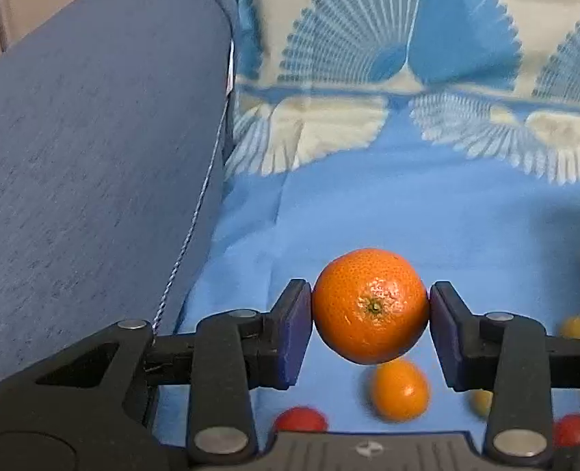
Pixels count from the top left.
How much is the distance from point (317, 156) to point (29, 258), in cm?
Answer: 34.2 centimetres
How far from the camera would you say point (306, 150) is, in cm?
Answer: 52.5 centimetres
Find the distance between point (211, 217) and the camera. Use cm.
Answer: 44.6 centimetres
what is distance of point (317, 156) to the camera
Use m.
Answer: 0.513 metres
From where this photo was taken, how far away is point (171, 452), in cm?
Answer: 6.6 centimetres
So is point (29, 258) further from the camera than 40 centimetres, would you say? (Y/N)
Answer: N
